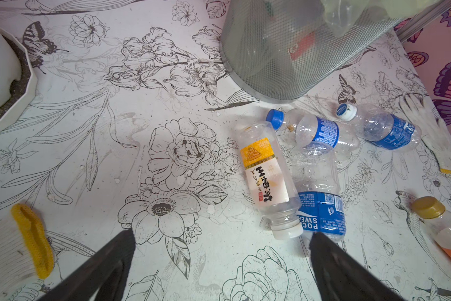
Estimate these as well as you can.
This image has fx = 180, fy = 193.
| the yellow-labelled bottle located at column 273, row 190 side relative to gripper (left/right) | right |
| the orange label located at column 257, row 153 horizontal side vs hand | right |
